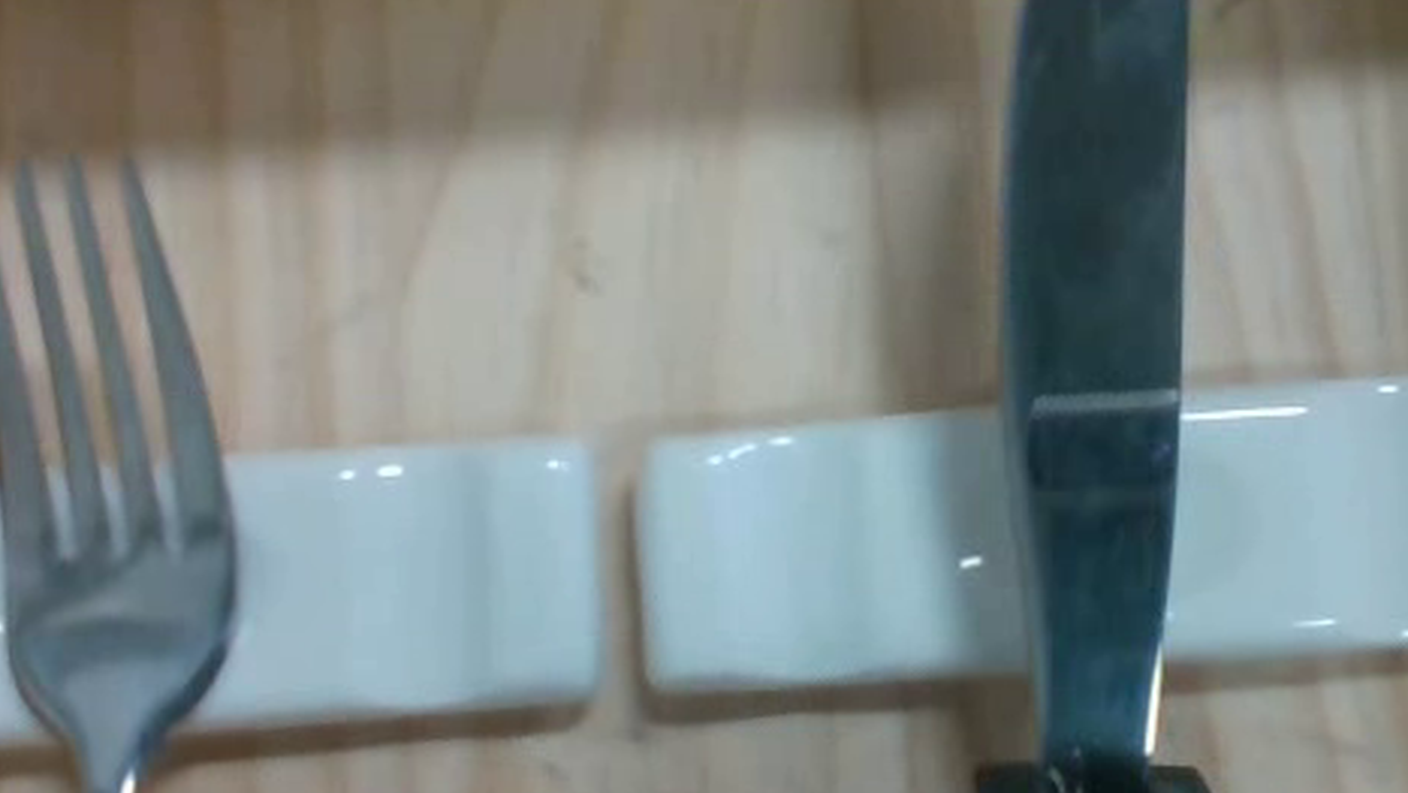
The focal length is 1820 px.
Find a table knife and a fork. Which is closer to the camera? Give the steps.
Table knife: pixel (1101, 420), depth ≈ 17.9 cm
Fork: pixel (104, 544), depth ≈ 22.3 cm
Comparison: 17.9 < 22.3
Closer: table knife
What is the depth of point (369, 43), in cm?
24.5
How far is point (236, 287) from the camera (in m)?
0.24
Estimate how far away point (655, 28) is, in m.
0.24
